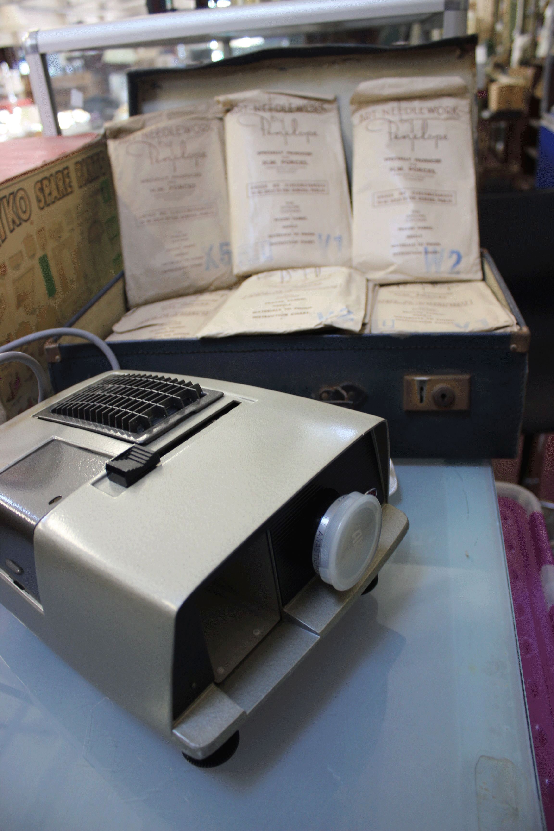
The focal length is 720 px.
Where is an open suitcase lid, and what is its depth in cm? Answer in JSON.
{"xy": [302, 75], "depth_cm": 81.6}
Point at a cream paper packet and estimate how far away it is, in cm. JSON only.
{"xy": [171, 202], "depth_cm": 79.9}
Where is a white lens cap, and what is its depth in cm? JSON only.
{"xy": [347, 539], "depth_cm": 43.5}
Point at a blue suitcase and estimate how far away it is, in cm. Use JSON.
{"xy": [336, 366], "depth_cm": 61.9}
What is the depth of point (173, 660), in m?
0.376
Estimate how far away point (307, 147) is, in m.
0.789
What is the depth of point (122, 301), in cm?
80.3
